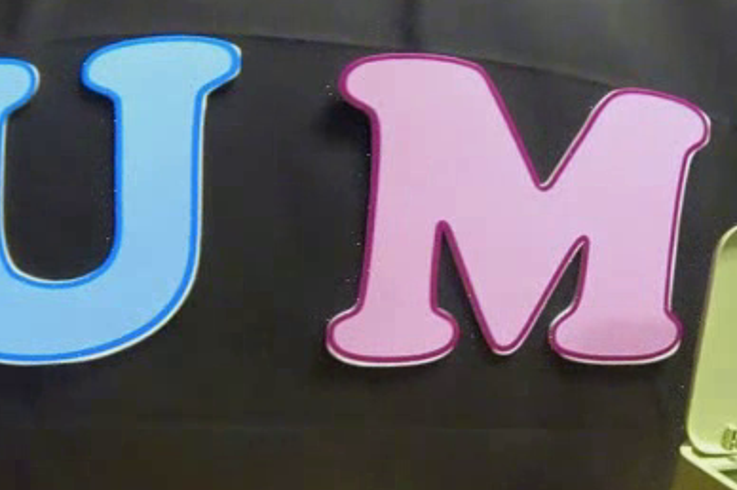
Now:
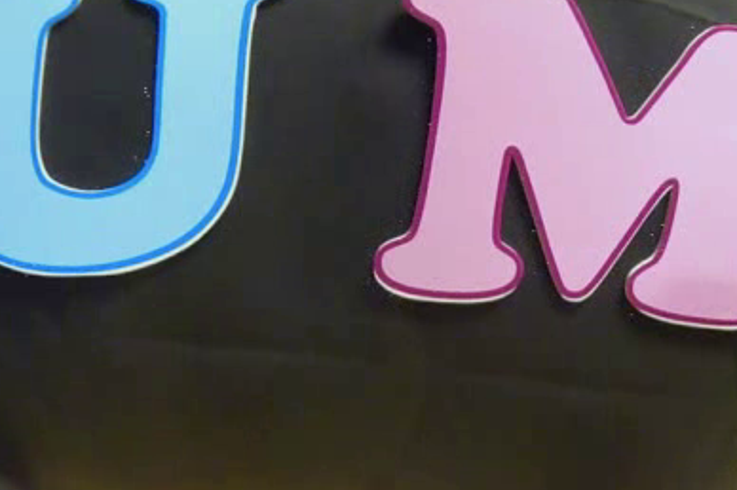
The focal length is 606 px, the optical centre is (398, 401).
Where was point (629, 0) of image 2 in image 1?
[538, 73]
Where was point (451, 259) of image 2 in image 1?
[394, 327]
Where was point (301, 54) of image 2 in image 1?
[247, 139]
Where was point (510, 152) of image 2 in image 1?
[440, 226]
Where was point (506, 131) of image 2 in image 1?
[436, 208]
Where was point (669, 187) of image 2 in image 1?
[581, 244]
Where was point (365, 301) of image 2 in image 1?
[319, 370]
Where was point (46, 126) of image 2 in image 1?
[9, 216]
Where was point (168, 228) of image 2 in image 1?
[133, 316]
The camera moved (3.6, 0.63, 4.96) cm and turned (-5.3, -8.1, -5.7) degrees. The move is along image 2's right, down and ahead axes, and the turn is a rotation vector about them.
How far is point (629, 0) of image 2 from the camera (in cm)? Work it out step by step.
In image 1: (538, 73)
Lens distortion: too large to triangulate
Depth by eye: about 34.5 cm
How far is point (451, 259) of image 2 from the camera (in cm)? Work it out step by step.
In image 1: (394, 327)
Lens distortion: too large to triangulate
Depth by eye: about 44.8 cm
